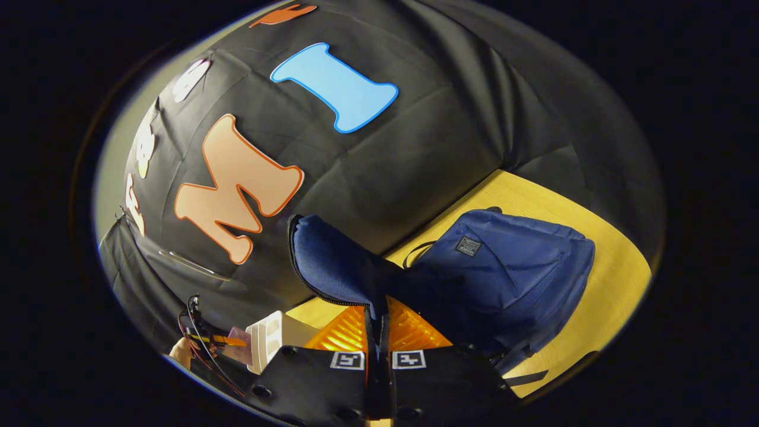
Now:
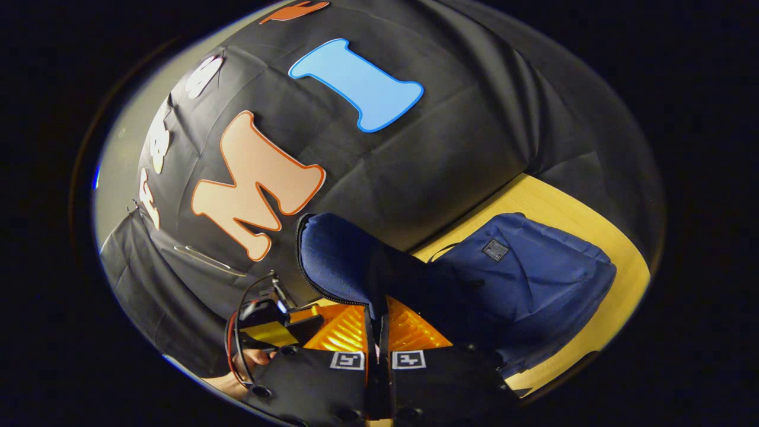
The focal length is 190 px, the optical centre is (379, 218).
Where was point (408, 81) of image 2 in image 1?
[383, 83]
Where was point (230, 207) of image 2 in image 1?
[212, 210]
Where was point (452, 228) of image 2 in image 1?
[429, 225]
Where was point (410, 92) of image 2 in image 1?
[385, 94]
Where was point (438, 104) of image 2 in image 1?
[412, 104]
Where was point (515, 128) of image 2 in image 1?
[489, 126]
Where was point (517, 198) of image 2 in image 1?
[494, 194]
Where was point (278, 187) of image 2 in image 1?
[258, 188]
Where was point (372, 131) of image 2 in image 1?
[348, 132]
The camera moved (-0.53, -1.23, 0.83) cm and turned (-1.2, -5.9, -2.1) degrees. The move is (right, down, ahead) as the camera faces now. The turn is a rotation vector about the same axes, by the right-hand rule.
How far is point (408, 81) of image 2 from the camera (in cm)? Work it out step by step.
Same point in image 1: (383, 83)
Lens distortion: too large to triangulate
Depth ≈ 25.6 cm
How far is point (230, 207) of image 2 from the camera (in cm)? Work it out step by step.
Same point in image 1: (212, 210)
Lens distortion: too large to triangulate
Depth ≈ 35.5 cm
